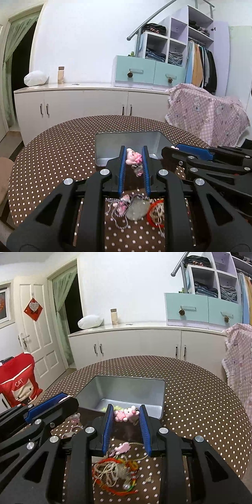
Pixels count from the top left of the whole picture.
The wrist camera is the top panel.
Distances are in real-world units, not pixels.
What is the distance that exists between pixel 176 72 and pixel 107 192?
127.0cm

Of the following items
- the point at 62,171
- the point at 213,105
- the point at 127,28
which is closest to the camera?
the point at 62,171

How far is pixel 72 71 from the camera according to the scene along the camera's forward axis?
120.0cm

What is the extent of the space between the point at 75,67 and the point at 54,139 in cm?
121.0

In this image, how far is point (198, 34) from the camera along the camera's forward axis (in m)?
0.955

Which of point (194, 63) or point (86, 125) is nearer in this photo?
point (86, 125)

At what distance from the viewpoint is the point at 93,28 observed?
1.020 meters

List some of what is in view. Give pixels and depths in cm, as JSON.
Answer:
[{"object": "pink piggy charm", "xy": [132, 156], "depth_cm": 12.1}]

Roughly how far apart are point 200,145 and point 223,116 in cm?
65.8

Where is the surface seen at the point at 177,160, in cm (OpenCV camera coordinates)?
(5.6, 3.9, 11.9)

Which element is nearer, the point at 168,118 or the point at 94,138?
the point at 94,138

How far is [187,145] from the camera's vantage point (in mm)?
150

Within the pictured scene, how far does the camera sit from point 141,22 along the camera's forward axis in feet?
3.501

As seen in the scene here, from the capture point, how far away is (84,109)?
0.962m

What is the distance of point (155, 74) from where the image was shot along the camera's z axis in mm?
1046

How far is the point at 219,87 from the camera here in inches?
42.07

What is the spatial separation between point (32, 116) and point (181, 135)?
118.5 centimetres

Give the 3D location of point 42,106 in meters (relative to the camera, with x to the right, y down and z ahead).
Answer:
(-0.740, -0.163, 0.865)
